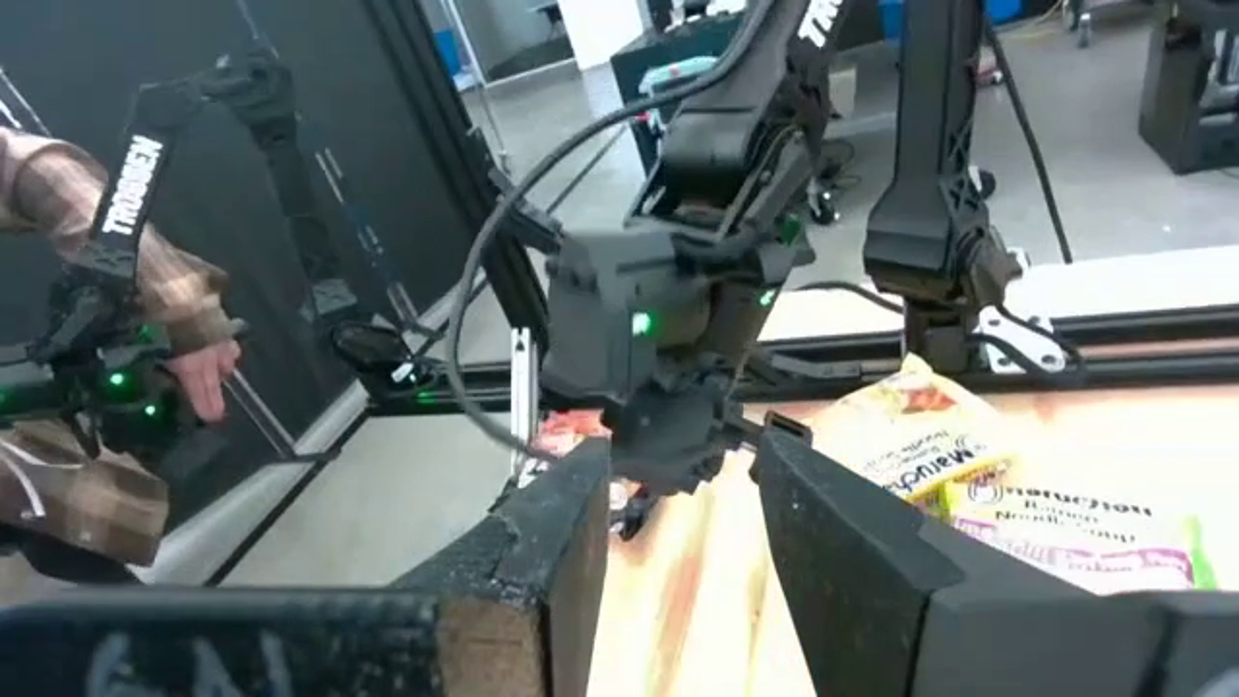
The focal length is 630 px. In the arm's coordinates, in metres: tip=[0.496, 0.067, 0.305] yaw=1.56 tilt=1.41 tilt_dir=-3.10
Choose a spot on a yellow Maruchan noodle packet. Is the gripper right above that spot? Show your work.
Yellow Maruchan noodle packet: at (910, 432)
Where the gripper would land: below the picture
Offset right in the picture: about 0.125 m
Offset up in the picture: about 0.275 m
Picture right, in the arm's axes = (cos(yaw), sin(yaw)) = (cos(1.56), sin(1.56)) = (0.011, 1.000)
Picture up, in the arm's axes = (-sin(yaw), cos(yaw)) = (-1.000, 0.011)
Move = offset right * picture right + offset up * picture up = 0.125 * (0.011, 1.000) + 0.275 * (-1.000, 0.011) = (-0.274, 0.128) m
Target = tip + move = (0.496, 0.067) + (-0.274, 0.128) = (0.222, 0.195) m
Distance to move = sqrt((-0.274)^2 + 0.128^2) = 0.302 m
Lined up (within 0.02 m)? 0.302 >= 0.02, so no
